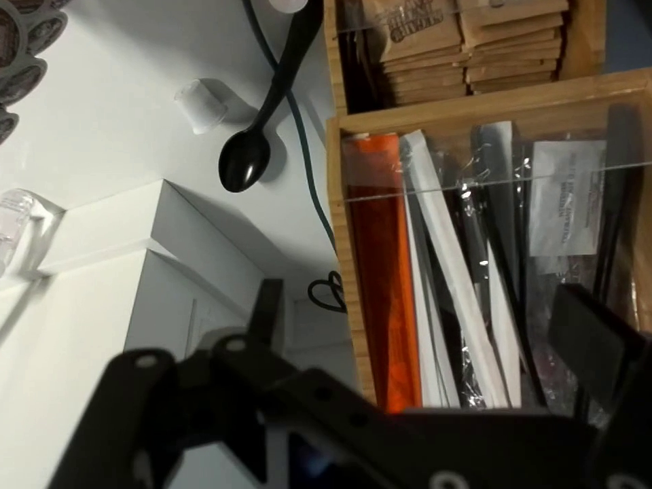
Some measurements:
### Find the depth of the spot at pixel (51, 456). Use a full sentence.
The picture puts the spot at pixel (51, 456) at a depth of 22.5 inches.

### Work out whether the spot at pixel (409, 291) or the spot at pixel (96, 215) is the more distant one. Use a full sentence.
Of the spot at pixel (409, 291) and the spot at pixel (96, 215), the more distant from the viewpoint is the spot at pixel (96, 215).

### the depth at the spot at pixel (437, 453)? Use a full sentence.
By my estimate, the spot at pixel (437, 453) is 3.0 inches from the camera.

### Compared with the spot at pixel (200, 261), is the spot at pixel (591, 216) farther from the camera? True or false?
False

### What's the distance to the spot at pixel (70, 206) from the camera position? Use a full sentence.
In camera coordinates, the spot at pixel (70, 206) has a depth of 30.1 inches.

